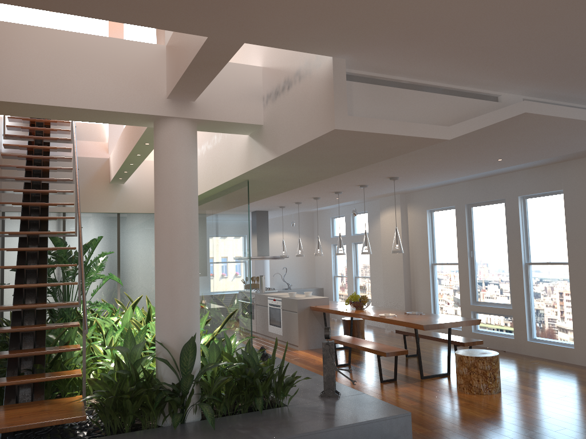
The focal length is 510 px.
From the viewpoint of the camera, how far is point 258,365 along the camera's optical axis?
3971mm

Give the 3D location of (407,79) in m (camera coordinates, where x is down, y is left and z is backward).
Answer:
(-0.95, -0.78, -3.44)

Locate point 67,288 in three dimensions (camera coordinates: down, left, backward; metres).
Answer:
(0.84, 2.73, -6.16)

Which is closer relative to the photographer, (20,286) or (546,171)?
(20,286)

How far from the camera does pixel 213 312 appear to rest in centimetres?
580

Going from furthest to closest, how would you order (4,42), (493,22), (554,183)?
(554,183) → (4,42) → (493,22)

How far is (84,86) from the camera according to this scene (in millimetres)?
3489

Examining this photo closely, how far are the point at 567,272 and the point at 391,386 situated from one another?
120 inches

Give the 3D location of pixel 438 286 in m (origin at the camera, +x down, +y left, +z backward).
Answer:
(1.22, -2.64, -9.24)

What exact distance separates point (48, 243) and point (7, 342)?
2.10 m

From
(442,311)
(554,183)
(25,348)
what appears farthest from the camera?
(442,311)

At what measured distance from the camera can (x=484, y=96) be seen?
12.4ft

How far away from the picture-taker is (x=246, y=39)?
276cm

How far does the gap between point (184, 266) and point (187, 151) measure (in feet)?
2.79

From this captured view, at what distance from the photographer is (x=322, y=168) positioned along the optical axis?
14.3 ft

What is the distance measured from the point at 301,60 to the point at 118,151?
3.83 meters

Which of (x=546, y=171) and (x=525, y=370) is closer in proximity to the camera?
(x=525, y=370)

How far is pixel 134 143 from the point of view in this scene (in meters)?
5.23

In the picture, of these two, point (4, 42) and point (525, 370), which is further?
point (525, 370)

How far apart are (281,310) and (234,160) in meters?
4.77

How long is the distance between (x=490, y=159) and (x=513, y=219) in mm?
2493

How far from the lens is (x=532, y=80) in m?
3.56

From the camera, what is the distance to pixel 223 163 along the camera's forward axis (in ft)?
16.4
